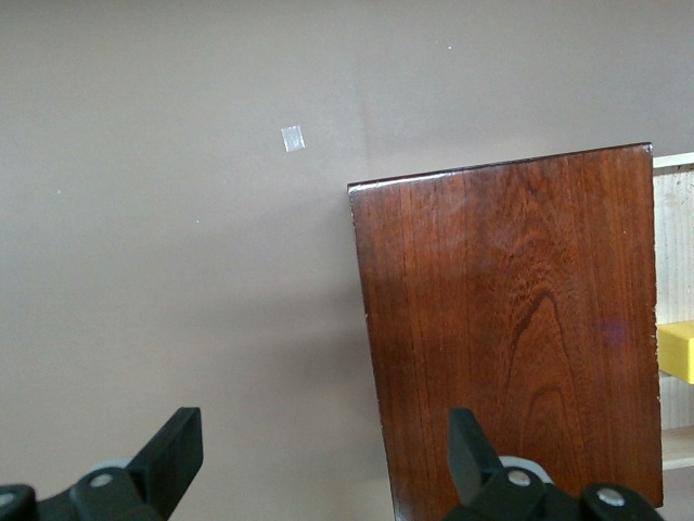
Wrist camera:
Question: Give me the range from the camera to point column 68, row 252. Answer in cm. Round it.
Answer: about 55 centimetres

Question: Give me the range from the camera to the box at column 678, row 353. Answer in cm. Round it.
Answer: about 43 centimetres

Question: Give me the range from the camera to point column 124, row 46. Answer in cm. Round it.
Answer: about 51 centimetres

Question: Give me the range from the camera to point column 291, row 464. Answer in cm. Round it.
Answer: about 60 centimetres

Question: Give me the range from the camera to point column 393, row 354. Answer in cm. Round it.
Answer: about 36 centimetres

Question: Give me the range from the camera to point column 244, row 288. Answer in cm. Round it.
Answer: about 56 centimetres

